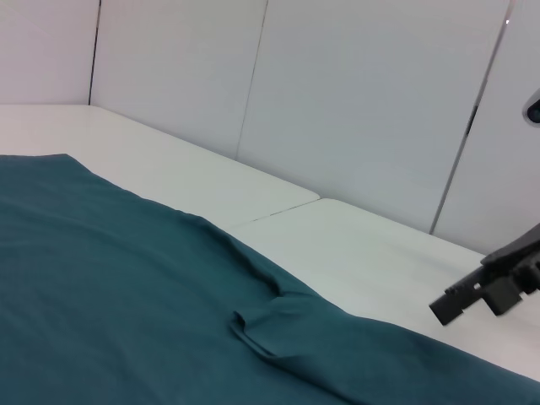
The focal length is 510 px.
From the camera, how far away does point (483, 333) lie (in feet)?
1.661

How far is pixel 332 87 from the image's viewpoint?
82.9 cm

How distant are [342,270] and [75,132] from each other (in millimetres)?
536

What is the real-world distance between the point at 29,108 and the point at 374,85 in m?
0.617

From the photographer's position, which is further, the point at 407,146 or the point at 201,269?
the point at 407,146

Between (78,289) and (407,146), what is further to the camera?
(407,146)

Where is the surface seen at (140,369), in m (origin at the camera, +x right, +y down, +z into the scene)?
(-0.081, 0.106, 0.337)

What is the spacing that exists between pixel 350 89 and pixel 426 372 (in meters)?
0.524

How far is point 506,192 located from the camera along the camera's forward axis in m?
0.733

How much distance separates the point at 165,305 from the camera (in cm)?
41.5

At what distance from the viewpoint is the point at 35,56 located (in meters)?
0.952

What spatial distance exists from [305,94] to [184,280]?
0.489 m

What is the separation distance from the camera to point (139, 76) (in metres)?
1.020

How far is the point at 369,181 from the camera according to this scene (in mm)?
824

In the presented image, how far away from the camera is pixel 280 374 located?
36.4 centimetres

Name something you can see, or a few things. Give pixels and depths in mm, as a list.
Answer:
- shirt (127, 313): 393 mm

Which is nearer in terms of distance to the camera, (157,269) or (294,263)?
(157,269)

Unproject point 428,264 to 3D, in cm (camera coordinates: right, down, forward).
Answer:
(20.7, 7.4, 65.4)
